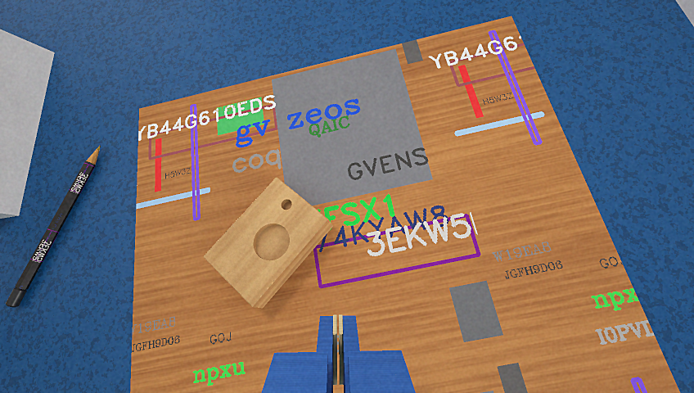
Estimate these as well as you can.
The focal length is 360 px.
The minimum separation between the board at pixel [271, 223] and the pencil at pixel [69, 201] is 11.8 cm.
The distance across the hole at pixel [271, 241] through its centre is 2.2 cm.
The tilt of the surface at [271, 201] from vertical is 90°.
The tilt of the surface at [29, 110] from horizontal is 62°.
